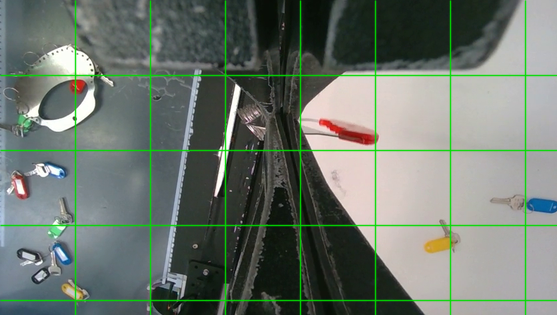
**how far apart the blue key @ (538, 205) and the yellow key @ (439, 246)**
Around 16.4 centimeters

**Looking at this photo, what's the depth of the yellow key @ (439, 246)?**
Around 49.1 centimeters

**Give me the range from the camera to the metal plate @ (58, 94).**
Around 49.3 centimeters

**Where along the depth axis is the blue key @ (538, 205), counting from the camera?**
Around 46.3 centimeters

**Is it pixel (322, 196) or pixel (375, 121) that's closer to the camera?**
Pixel (322, 196)

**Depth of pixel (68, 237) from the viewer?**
Around 55.5 centimeters

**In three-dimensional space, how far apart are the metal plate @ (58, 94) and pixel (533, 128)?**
Around 78.4 centimeters

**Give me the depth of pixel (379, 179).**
Around 48.0 centimeters

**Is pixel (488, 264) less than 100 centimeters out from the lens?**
Yes

